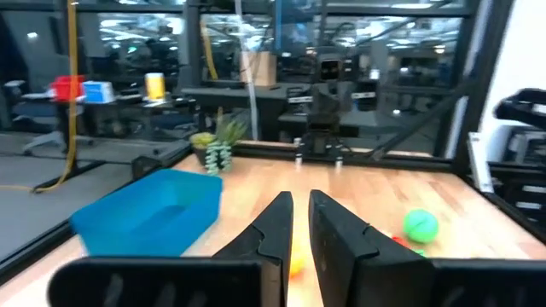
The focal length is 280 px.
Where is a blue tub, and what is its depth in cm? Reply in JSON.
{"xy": [150, 218], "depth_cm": 45.5}
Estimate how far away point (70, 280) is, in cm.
3.5
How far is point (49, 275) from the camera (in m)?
0.33
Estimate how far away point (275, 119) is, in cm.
108.1
